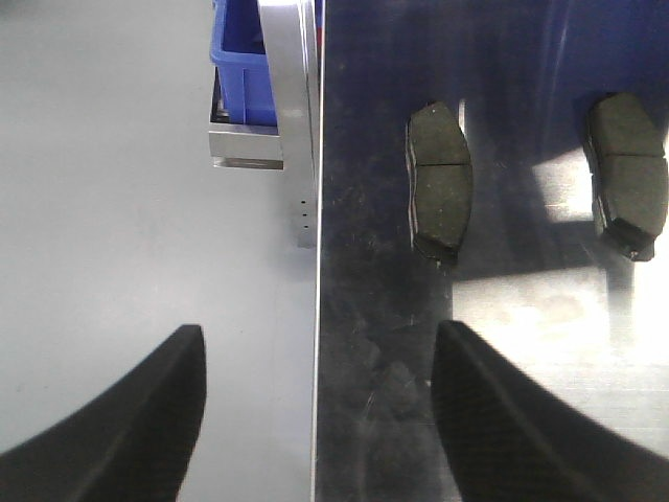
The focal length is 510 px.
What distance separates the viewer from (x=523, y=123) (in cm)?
32.1

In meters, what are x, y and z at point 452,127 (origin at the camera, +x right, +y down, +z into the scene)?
(0.079, -0.062, 0.312)

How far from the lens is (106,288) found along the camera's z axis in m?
1.176

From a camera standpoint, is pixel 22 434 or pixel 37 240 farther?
pixel 37 240

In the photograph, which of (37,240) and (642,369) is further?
(37,240)

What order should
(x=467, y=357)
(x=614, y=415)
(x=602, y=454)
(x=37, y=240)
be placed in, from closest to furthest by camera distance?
(x=602, y=454), (x=467, y=357), (x=614, y=415), (x=37, y=240)

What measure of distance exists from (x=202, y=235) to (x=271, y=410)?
0.441 meters

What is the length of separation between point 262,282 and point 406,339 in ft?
3.011

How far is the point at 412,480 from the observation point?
0.769 ft

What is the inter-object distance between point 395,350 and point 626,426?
0.365ft

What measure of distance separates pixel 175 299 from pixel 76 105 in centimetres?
67.3

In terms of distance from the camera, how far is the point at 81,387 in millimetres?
1070

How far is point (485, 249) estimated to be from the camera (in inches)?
11.15

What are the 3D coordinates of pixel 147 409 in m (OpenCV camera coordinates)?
(-0.028, 0.029, 0.084)

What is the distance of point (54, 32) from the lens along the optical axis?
1572 millimetres

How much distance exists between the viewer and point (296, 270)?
117.1 cm

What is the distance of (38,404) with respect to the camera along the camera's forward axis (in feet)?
3.461

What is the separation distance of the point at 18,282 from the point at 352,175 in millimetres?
1147

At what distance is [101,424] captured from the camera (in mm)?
77

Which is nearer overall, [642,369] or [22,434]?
[642,369]

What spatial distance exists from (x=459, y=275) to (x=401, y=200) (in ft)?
0.180

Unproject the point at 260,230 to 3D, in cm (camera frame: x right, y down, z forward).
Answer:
(-14.4, 0.5, 122.4)

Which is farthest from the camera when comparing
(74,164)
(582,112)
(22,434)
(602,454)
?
(74,164)
